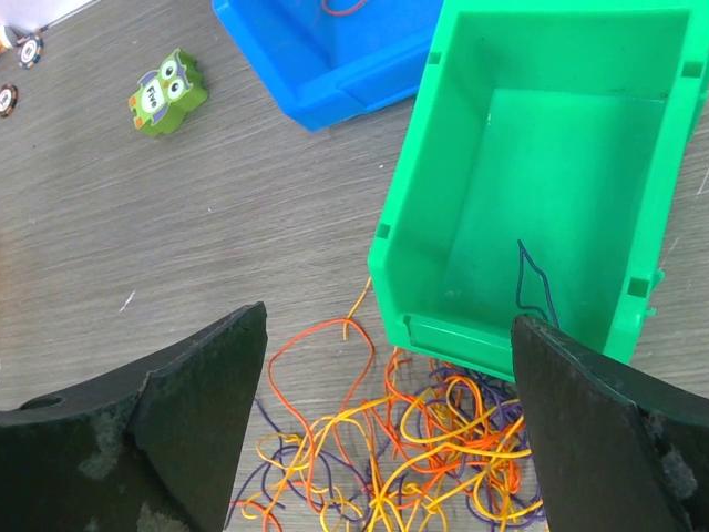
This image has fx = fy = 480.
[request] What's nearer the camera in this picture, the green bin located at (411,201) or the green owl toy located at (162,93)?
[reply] green bin
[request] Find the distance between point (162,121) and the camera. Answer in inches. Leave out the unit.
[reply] 16.7
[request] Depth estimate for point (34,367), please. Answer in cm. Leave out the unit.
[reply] 47.7
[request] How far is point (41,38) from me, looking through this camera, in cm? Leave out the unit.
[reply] 57.1
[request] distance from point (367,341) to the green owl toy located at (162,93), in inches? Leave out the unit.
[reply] 11.2
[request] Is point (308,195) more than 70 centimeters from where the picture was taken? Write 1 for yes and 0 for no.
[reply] 0
